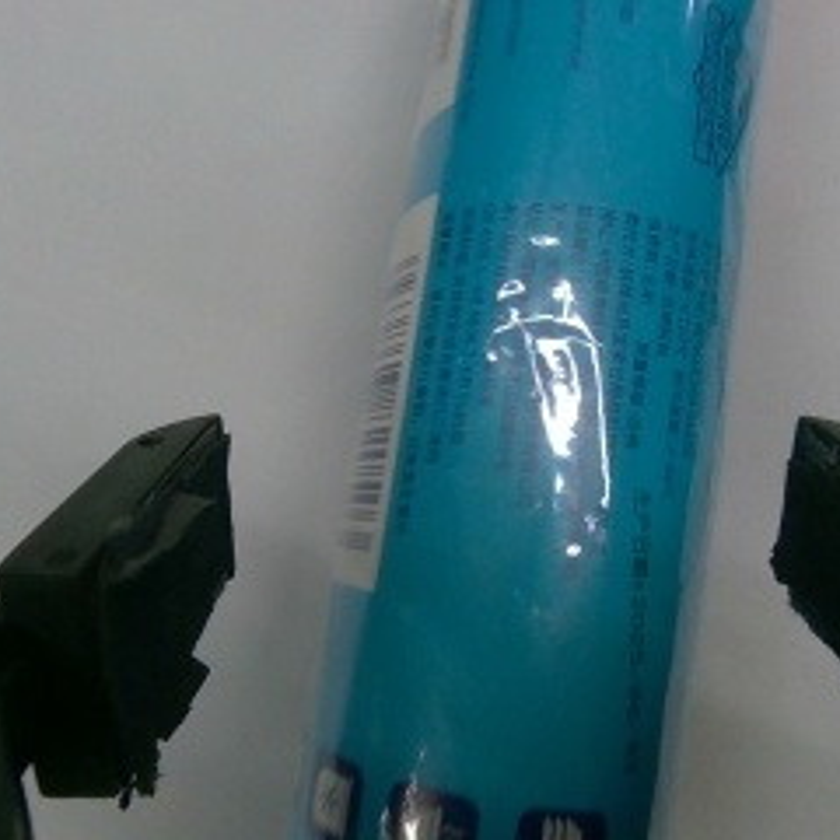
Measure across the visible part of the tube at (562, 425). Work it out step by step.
True size ≈ 5.1 cm
Endpoints: (369, 395), (711, 449)
Size in pixels = sqrt((711 - 369)^2 + (449 - 395)^2) = 346 px
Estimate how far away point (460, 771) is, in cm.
9.4
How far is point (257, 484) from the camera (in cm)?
16.2
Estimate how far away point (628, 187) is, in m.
0.107
